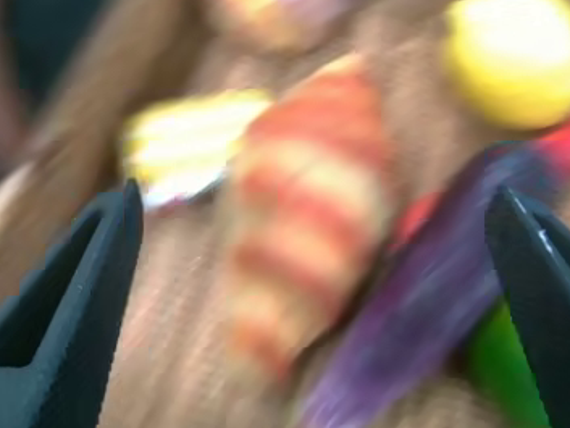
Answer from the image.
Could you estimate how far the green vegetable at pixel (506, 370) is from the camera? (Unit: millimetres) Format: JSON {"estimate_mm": 218}
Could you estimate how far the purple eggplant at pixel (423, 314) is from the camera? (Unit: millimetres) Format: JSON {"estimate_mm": 208}
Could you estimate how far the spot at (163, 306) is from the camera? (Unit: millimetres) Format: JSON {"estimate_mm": 238}
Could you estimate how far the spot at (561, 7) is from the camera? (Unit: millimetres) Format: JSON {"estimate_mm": 278}
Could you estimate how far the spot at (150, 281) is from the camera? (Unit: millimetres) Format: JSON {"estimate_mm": 240}
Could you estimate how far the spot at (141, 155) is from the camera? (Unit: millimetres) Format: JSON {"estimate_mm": 232}
